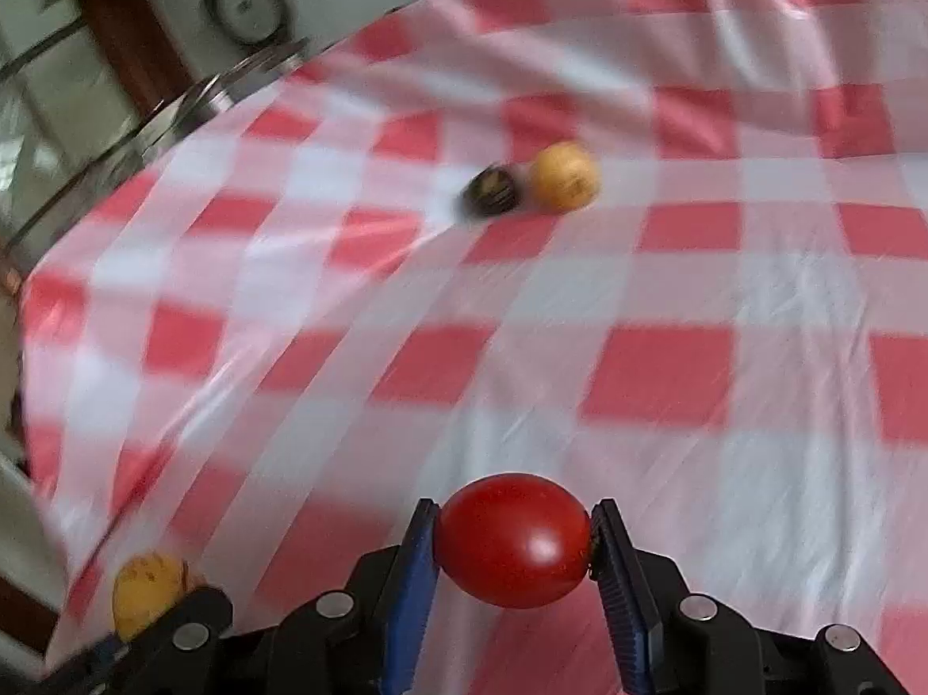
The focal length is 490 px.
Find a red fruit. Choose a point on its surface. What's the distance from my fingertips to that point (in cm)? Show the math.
Where the fingertips would meet: pixel (521, 527), depth ≈ 12.9 cm
Red fruit: pixel (511, 535), depth ≈ 9.8 cm
Ahead = object depth − fingertip depth = 9.8 − 12.9 = -3.1 cm
Right of the fingertips ≈ -0.2 cm
Down from the fingertips ≈ -0.7 cm
Total distance = √(ahead² + right² + down²) = √((-3.1)² + (-0.2)² + (-0.7)²) = 3.2 cm
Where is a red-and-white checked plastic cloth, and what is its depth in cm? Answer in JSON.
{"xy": [837, 331], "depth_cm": 16.4}
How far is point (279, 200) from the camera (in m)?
0.308
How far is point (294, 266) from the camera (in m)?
0.305
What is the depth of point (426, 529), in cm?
10.2
